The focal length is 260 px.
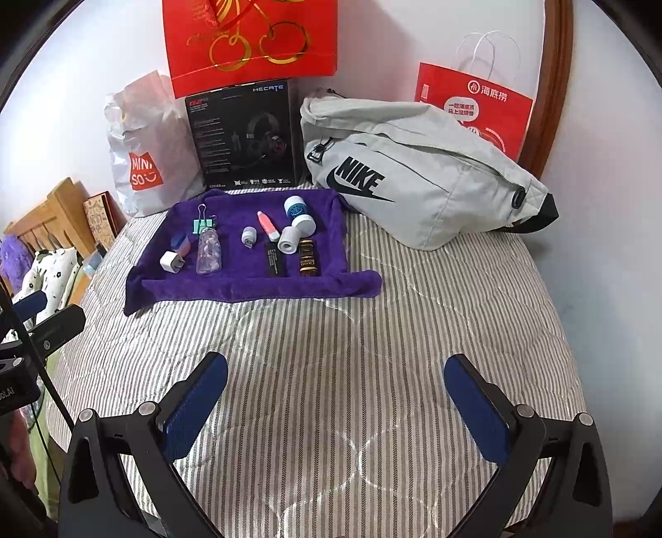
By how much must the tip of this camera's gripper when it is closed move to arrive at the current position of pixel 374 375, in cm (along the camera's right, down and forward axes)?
(4.1, 6.8, 13.6)

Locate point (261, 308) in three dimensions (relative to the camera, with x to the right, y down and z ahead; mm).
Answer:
(-98, 35, 320)

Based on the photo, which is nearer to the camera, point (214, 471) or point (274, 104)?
point (214, 471)

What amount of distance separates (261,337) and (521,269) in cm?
44.1

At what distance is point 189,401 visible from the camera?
0.237 feet

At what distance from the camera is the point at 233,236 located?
0.400m

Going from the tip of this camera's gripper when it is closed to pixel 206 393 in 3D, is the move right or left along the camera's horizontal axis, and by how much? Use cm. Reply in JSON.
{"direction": "left", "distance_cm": 5.4}

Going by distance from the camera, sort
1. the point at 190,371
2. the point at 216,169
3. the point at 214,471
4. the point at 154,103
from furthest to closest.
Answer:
the point at 216,169
the point at 154,103
the point at 190,371
the point at 214,471

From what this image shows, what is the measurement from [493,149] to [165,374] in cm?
52.0

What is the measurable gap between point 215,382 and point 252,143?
0.463 meters

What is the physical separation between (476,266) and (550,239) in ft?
0.966

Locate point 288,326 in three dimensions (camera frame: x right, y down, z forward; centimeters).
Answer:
(-5.9, 5.6, 30.5)

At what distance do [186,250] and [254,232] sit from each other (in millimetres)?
126

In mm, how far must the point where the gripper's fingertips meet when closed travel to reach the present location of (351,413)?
149

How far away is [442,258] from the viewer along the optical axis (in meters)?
0.379

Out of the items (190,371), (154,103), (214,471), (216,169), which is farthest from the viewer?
(216,169)

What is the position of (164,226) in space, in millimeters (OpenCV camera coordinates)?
(-320, -101, 386)

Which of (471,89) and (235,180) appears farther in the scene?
(235,180)

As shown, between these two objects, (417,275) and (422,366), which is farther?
(417,275)

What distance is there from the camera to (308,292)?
31.6 cm

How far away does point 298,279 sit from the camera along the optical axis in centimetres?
30.3

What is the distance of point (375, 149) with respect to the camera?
0.351 m

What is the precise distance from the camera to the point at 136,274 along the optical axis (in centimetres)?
30.6

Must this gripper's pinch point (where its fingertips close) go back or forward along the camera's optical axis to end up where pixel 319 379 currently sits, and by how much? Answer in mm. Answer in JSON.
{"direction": "forward", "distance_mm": 133}

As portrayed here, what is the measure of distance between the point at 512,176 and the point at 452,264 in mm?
168

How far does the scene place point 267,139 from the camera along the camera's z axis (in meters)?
0.417

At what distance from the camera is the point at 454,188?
285mm
